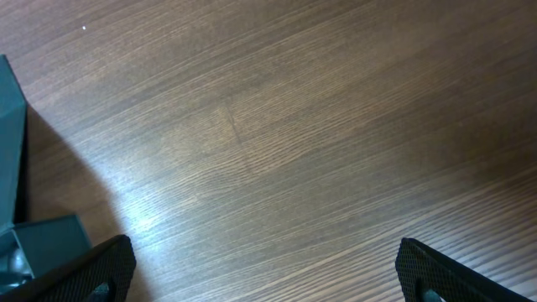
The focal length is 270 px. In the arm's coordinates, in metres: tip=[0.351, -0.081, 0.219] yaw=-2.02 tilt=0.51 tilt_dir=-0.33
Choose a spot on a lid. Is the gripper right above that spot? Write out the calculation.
Lid: pixel (13, 129)
Going straight down, the gripper lands at: (278, 194)
Error right in the image ≈ -0.335 m
Error up in the image ≈ 0.076 m
Image right, in the arm's axes = (cos(yaw), sin(yaw)) = (cos(-2.02), sin(-2.02)) = (-0.434, -0.901)
Image up, in the arm's axes = (-sin(yaw), cos(yaw)) = (0.901, -0.434)
Move = error right · image right + error up · image up = -0.335 · (-0.434, -0.901) + 0.076 · (0.901, -0.434) = (0.214, 0.269) m
Goal = tip + move = (0.351, -0.081) + (0.214, 0.269) = (0.565, 0.188) m
Length of the move = √(0.214² + 0.269²) = 0.344 m
Lined up (within 0.02 m)? 0.344 ≥ 0.02, so no
